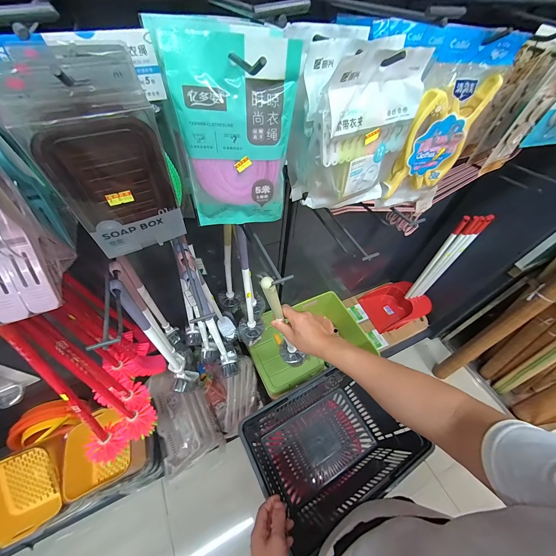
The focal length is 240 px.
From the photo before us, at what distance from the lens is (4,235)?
211 millimetres

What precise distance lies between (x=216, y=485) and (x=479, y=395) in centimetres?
166.7

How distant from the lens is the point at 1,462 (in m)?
0.79

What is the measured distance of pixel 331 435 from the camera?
918mm

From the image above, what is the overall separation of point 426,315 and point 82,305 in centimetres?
173.6

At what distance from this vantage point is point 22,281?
0.23m

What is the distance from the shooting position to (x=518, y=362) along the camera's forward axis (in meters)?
1.43

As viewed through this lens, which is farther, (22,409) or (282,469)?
(22,409)

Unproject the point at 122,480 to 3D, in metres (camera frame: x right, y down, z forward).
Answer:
(-0.537, 0.699, 0.824)

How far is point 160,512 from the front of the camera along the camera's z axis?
4.793 ft

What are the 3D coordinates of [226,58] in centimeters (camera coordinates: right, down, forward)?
(-5.1, -21.8, 24.8)

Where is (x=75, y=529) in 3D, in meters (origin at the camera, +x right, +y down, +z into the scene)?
(-0.945, 1.177, 1.114)

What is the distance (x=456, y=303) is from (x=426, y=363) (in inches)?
20.50

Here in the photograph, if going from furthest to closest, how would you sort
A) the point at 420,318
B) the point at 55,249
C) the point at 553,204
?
1. the point at 420,318
2. the point at 553,204
3. the point at 55,249

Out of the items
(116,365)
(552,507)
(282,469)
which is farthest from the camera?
(282,469)

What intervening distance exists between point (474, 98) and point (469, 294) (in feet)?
4.47

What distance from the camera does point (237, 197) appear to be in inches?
14.23

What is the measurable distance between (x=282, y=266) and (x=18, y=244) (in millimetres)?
800

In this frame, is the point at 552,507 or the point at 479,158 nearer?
the point at 552,507

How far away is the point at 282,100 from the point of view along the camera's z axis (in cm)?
27.5

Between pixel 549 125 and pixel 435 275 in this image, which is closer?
pixel 549 125

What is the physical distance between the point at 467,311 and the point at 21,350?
1.91 m

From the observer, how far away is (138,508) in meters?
1.38
